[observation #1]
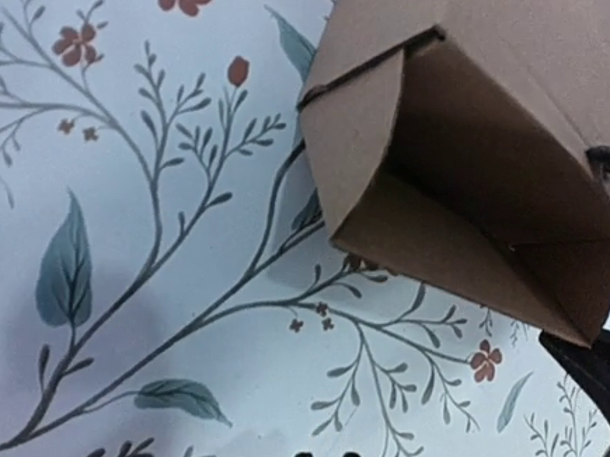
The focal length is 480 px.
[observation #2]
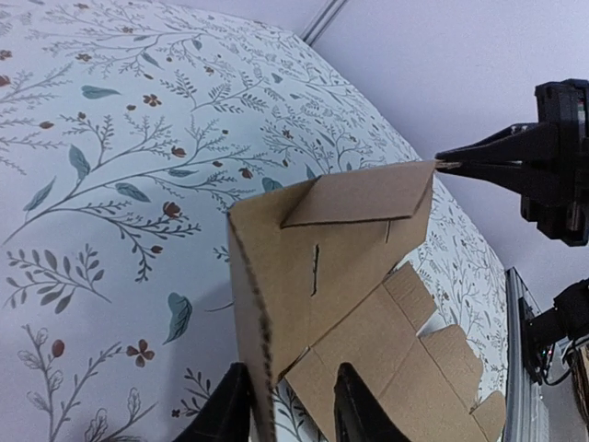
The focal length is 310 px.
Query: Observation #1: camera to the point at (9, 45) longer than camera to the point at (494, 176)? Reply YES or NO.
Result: NO.
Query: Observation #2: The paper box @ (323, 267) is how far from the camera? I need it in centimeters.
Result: Roughly 17.0 cm.
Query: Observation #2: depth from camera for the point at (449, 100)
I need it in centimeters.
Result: 57.2 cm or so.
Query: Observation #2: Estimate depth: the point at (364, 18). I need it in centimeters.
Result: The camera is 61.0 cm from the point at (364, 18).
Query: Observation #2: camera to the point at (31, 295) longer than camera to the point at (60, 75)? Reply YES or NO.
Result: NO.
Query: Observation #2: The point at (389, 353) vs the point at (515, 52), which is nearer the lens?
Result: The point at (389, 353) is closer.
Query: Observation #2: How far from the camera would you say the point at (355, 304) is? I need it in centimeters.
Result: 21.5 cm.
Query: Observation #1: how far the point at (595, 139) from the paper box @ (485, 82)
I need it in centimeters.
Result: approx 5.1 cm
